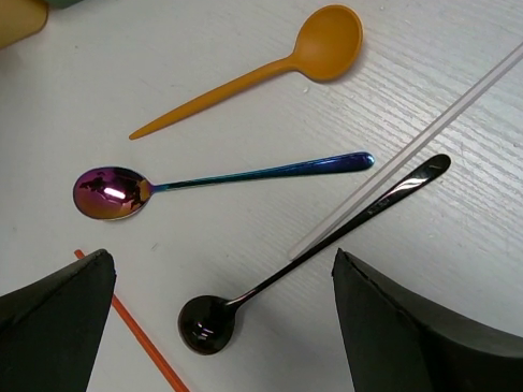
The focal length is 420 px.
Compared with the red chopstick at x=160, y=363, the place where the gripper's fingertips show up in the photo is higher.
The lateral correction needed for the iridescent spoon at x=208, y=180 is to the left.
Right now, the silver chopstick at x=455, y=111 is 166mm from the gripper tips.
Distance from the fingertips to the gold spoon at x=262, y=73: 163mm.
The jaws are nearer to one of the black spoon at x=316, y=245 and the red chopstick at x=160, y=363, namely the black spoon.
